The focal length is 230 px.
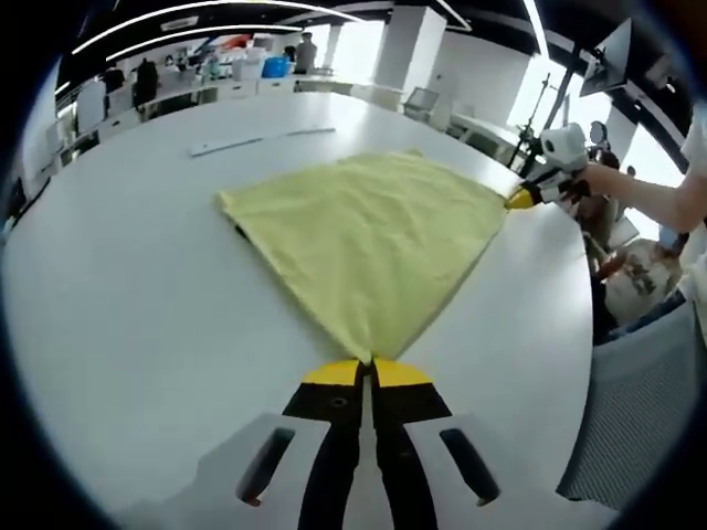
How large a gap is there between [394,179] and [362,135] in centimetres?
21.2

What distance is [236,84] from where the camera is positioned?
1.448m

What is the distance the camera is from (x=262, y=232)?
17.9 centimetres

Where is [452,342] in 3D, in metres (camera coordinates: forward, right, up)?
(0.146, 0.061, -0.057)

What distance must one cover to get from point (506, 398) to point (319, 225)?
201 millimetres

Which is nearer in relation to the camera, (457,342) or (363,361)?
(363,361)

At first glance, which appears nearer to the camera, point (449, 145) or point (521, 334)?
point (521, 334)

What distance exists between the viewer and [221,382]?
9.9cm

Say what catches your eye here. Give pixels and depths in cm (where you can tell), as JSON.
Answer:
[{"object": "white round table", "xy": [133, 309]}, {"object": "pale yellow textured cloth garment", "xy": [370, 226], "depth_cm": 21.1}]

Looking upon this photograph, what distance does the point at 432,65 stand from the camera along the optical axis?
128.55 inches

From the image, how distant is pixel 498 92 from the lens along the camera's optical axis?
3.051m

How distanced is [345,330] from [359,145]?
35.0cm

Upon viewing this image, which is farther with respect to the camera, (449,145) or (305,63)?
(305,63)

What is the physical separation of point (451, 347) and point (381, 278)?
6.9 centimetres

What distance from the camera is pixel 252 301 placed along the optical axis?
0.456ft

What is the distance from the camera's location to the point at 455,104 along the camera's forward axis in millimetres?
2082

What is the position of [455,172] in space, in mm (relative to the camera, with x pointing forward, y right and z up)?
(378, 165, 158)

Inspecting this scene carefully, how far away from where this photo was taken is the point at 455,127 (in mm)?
2042
